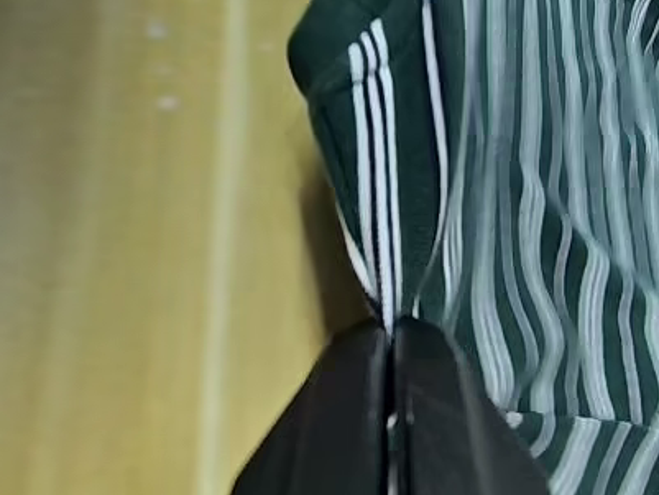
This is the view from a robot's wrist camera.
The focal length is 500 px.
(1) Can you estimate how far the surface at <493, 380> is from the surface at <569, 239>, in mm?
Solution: I'd say 77 mm.
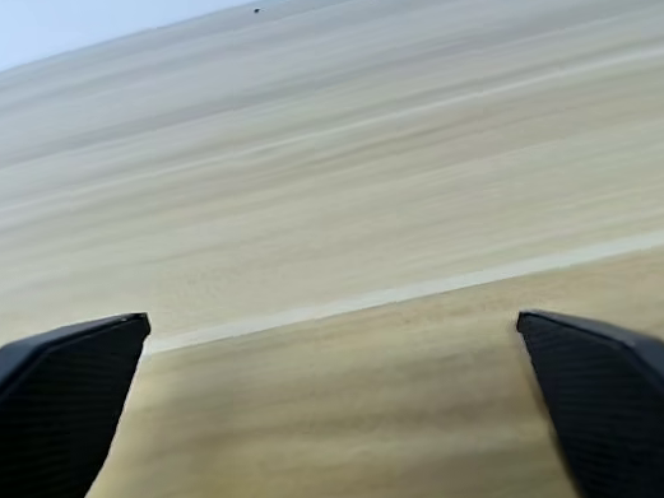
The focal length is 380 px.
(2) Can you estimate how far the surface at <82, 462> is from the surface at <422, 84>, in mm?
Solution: I'd say 230 mm.
